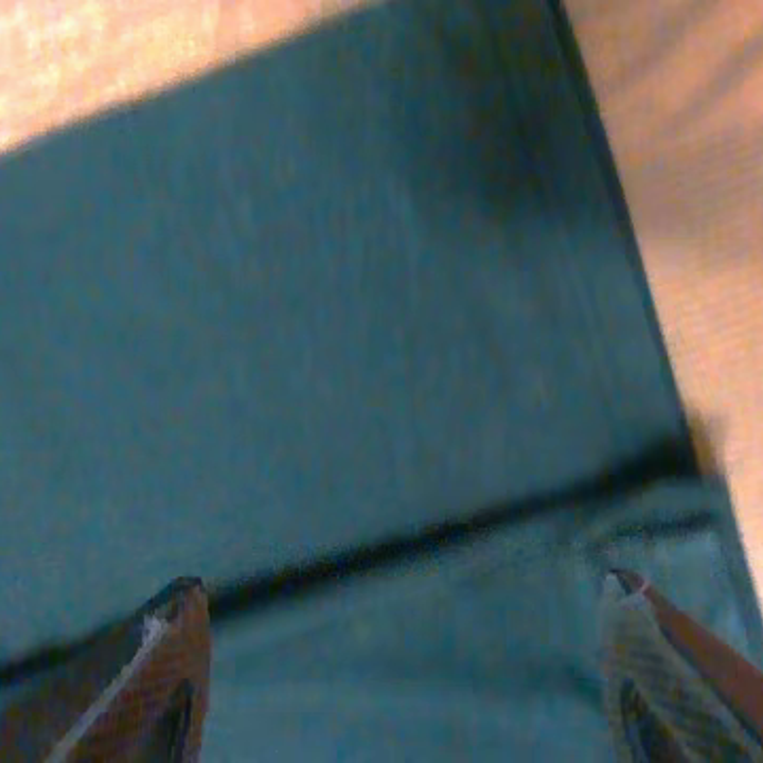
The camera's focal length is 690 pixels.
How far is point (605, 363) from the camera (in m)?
0.222
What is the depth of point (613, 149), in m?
0.218
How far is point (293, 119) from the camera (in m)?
0.234
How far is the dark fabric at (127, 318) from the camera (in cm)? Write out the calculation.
Real size ≈ 17.3 cm
Edges: (69, 130), (210, 586)
Size in pixels = √((210 - 69)² + (586 - 130)²) = 477 px
Distance = focal length · real size / size in pixels = 690 · 17.3 / 477 = 25.0 cm
